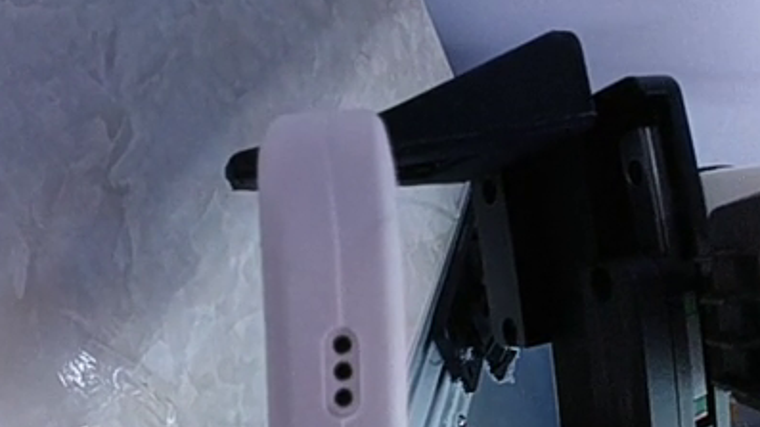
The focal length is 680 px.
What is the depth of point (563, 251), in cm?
15.7
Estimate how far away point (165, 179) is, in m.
0.250
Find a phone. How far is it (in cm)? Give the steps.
Position in the image: (330, 228)
Edge pixels: (267, 356), (407, 353)
Span in pixels = sqrt((407 - 267)^2 + (356 - 353)^2) = 140 px
Actual span: about 1.2 cm
Depth = focal length * actual span / span in pixels = 680 * 1.2 / 140 = 5.8 cm
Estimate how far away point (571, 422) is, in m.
0.152
